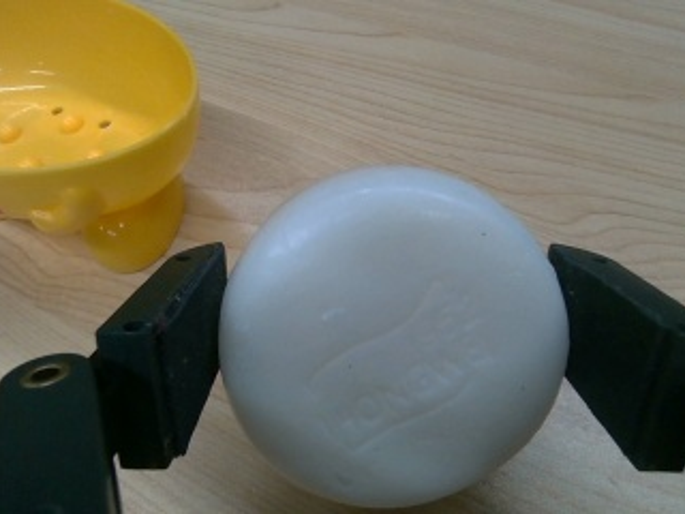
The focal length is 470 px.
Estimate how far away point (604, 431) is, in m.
0.13
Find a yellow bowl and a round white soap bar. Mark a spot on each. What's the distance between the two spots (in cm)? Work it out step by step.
Yellow bowl: at (46, 86), depth: about 16.5 cm
Round white soap bar: at (394, 318), depth: about 7.5 cm
Gap across the image: about 13.5 cm
Depth gap = 16.5 - 7.5 = 9.0 cm
Straight-line distance = sqrt(gap across the image^2 + depth gap^2) = sqrt(13.5^2 + 9.0^2) = 16.2 cm
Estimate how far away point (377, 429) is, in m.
0.08
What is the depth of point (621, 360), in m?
0.07
